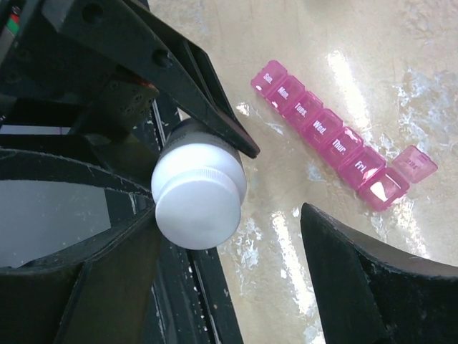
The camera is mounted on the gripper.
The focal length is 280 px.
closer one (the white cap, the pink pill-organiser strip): the white cap
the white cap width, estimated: 38mm
